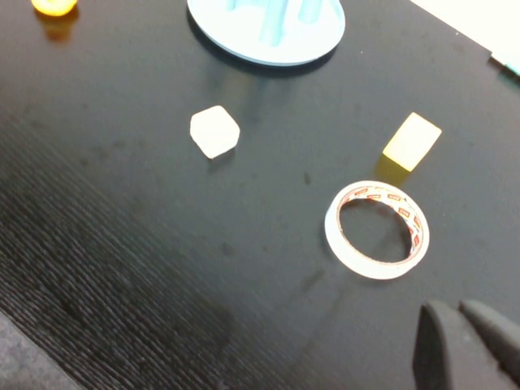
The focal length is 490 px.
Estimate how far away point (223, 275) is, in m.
0.411
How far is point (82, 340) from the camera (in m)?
0.361
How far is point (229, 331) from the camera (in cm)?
38.7
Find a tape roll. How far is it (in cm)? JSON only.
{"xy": [378, 191], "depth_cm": 47.9}
